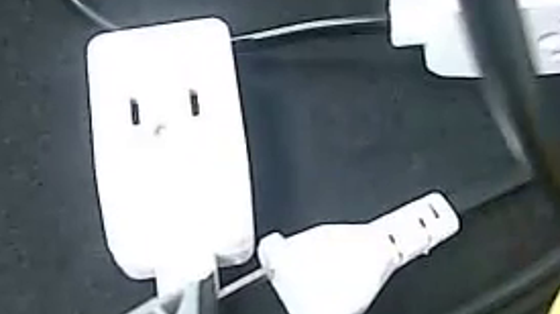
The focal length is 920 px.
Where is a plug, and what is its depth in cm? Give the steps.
Position in the image: (326, 272)
Edge pixels: (281, 302), (449, 206)
Apparent span = √((449 − 281)² + (302 − 206)²) = 193 px
Physical span ≈ 3.8 cm
Distance = focal length × physical span / apparent span = 920 × 3.8 / 193 = 18.1 cm
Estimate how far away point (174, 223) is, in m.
0.173
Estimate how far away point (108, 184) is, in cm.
17.5
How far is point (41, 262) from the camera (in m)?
0.188
